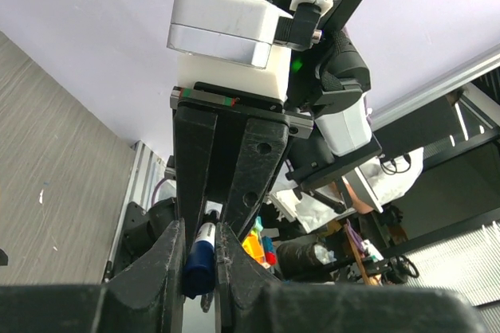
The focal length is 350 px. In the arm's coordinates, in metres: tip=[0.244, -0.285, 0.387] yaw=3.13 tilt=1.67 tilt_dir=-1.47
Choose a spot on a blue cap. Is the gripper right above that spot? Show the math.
Blue cap: at (198, 267)
Going straight down, the gripper lands: below the image
Error right in the image ≈ -0.011 m
Error up in the image ≈ -0.030 m, after correcting for the viewing angle (in raw pixels, the point is above the landing spot)
Image right, in the arm's axes = (cos(yaw), sin(yaw)) = (cos(3.13), sin(3.13)) = (-1.000, 0.012)
Image up, in the arm's axes = (-sin(yaw), cos(yaw)) = (-0.012, -1.000)
Move = error right × image right + error up × image up = -0.011 × (-1.000, 0.012) + (-0.030) × (-0.012, -1.000) = (0.011, 0.030) m
Goal = tip + move = (0.244, -0.285) + (0.011, 0.030) = (0.255, -0.255) m
Distance to move = √(0.011² + 0.030²) = 0.032 m
Lined up (within 0.02 m)? 0.032 ≥ 0.02, so no
